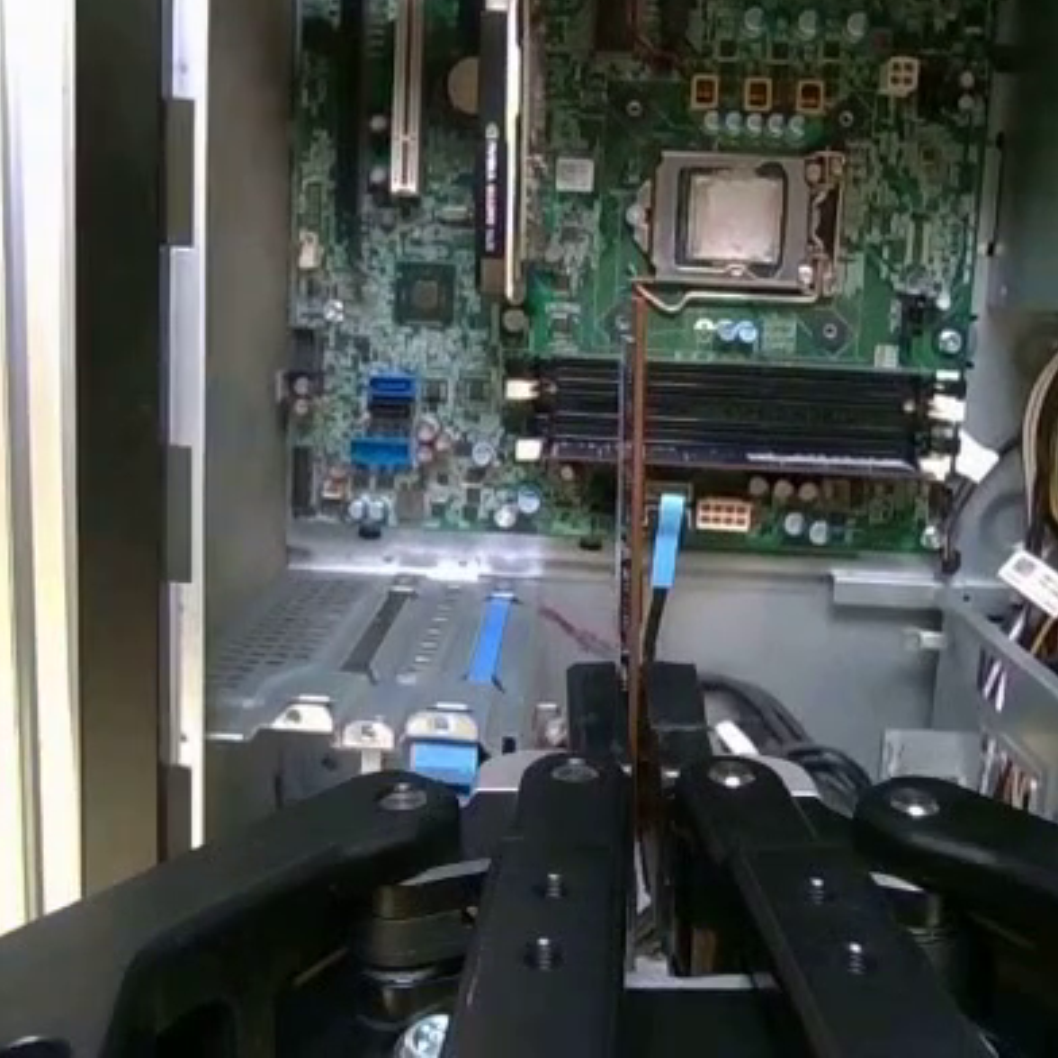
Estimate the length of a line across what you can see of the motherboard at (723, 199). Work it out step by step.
Real span ≈ 24.3 cm
Edges: (295, 186), (974, 208)
Span in the image = √((974 - 295)² + (208 - 186)²) = 679 px
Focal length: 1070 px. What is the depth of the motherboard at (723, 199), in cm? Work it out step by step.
Depth = focal length × real span / span in the image = 1070 × 24.3 / 679 = 38.3 cm
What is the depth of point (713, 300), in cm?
38.5
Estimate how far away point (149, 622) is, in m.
0.245
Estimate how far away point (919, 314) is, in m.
0.377
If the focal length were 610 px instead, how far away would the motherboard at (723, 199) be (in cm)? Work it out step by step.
Depth = focal length × real span / span in the image = 610 × 24.3 / 679 = 21.8 cm
